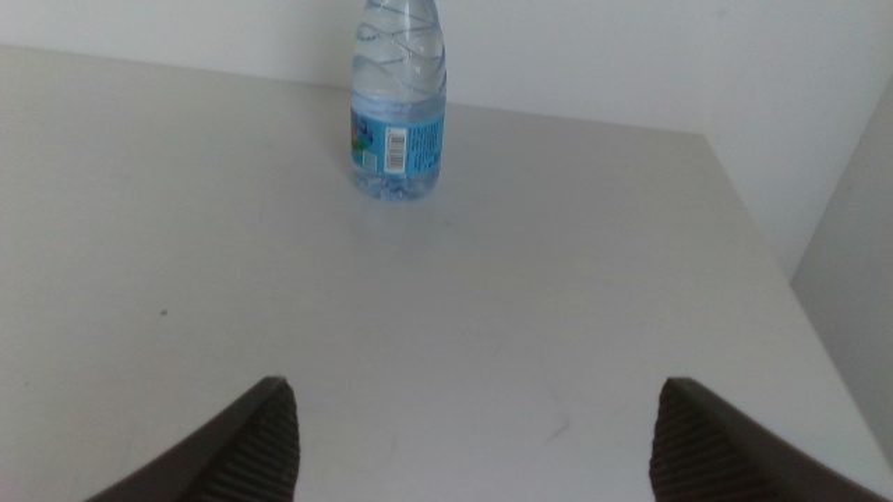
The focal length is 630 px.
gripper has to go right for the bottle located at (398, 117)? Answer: No.
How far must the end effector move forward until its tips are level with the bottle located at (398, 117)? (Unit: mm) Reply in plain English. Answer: Along where the gripper points, the separation between its tips and the bottle located at (398, 117) is 311 mm.
